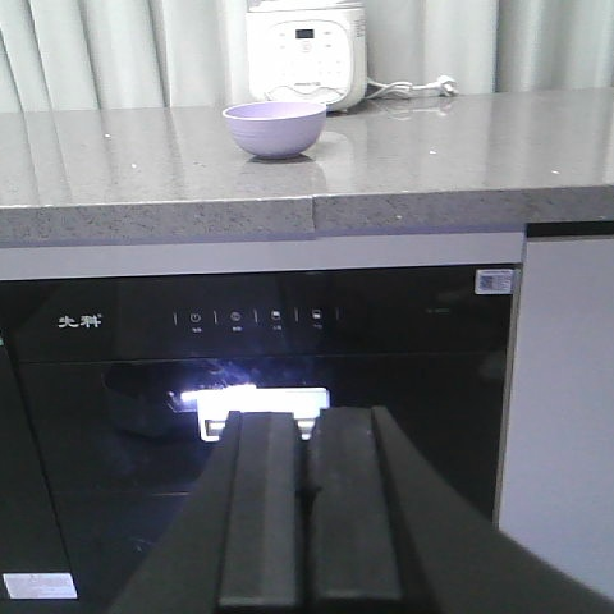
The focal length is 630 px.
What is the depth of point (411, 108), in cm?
112.2
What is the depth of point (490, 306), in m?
0.72
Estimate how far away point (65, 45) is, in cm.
122.8
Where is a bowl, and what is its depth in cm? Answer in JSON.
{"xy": [273, 131], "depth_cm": 77.0}
